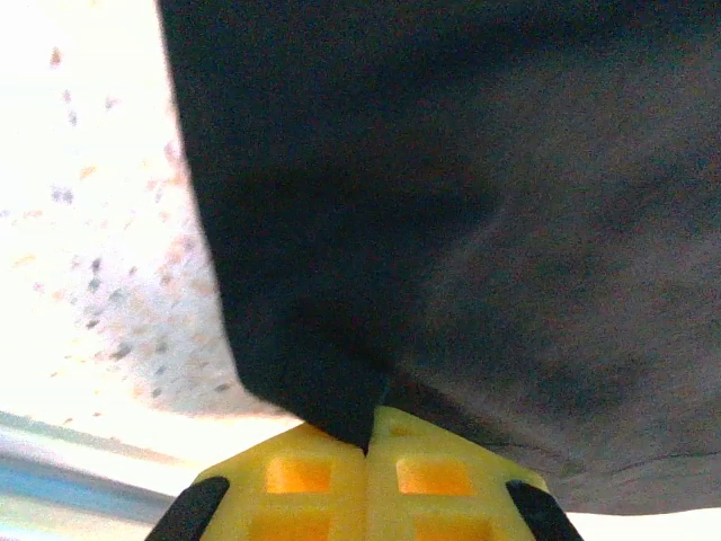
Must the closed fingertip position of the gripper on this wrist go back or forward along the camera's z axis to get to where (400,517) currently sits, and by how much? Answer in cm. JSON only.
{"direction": "back", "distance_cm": 3.7}

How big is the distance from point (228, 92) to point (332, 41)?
0.064 feet

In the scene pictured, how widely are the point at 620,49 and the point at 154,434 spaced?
0.400 ft

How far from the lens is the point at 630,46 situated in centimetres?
7.6

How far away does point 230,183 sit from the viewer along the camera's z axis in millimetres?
80

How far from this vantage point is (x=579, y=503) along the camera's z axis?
139mm

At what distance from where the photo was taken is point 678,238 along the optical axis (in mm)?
95

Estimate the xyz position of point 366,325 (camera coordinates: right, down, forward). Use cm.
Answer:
(0.1, 1.2, 9.3)

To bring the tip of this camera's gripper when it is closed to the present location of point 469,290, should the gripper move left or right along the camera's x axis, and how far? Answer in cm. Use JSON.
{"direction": "right", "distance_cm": 2.2}

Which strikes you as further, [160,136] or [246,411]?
[246,411]

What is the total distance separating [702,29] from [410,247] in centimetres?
6.2

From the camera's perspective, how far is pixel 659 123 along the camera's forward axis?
8.2 cm

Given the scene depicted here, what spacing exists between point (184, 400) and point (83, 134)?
57 mm

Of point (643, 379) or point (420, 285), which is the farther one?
point (643, 379)

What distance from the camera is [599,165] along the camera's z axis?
8.6 cm

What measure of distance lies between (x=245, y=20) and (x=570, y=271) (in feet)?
0.267

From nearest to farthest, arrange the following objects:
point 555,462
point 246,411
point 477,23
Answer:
1. point 477,23
2. point 246,411
3. point 555,462

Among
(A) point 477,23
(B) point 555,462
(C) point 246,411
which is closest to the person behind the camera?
(A) point 477,23

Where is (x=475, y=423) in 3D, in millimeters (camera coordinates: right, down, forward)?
(30, 40, 113)

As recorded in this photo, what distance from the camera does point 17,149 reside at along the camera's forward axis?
7.5cm

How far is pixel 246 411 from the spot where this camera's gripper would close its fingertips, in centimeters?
2.8

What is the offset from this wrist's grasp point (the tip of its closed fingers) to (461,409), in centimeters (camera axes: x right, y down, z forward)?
(2.4, 0.1, 1.6)

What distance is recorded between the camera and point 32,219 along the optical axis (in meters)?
0.079

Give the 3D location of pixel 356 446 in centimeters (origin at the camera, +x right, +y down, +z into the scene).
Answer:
(-0.1, 3.0, 7.3)

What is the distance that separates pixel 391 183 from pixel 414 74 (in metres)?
0.019

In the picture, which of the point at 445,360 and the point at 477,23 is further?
the point at 445,360

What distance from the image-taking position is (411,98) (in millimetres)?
76
